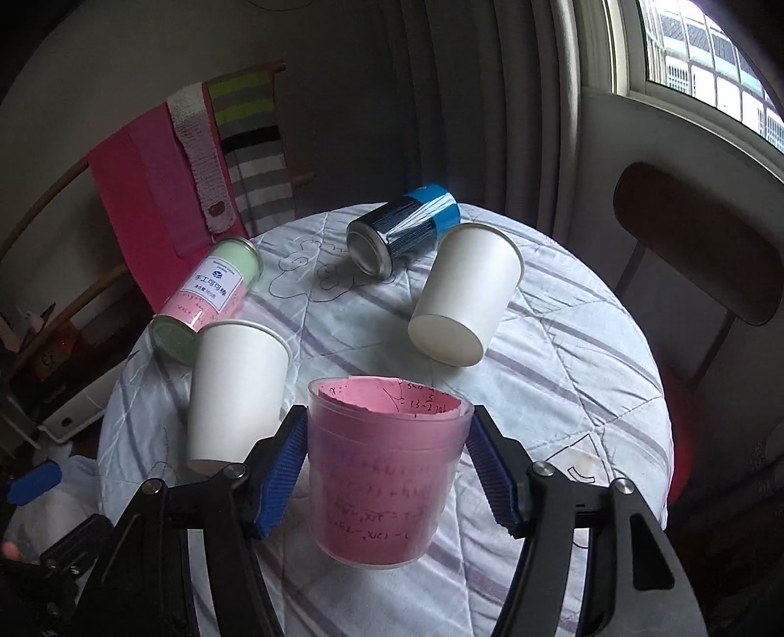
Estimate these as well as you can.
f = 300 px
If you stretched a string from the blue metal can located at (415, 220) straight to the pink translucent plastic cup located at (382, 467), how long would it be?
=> 236 mm.
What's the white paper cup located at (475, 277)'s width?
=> 55 mm.
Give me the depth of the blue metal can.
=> 266 mm.
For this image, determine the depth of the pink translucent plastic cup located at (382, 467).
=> 83 mm.
